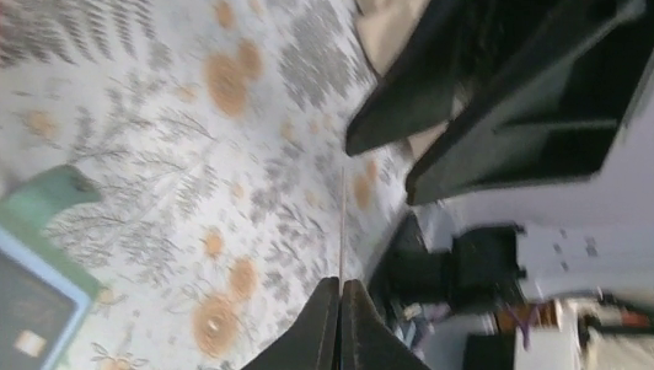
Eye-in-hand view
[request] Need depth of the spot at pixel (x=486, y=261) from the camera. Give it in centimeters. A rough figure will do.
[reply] Around 52 cm.
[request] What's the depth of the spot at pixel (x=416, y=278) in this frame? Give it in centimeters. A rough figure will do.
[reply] Roughly 57 cm.
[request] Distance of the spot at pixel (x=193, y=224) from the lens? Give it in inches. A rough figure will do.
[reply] The depth is 14 in.
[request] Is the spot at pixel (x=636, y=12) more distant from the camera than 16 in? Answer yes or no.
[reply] No
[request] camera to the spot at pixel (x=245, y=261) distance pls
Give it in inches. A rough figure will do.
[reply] Maybe 15 in.
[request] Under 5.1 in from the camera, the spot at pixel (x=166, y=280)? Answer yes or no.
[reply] No
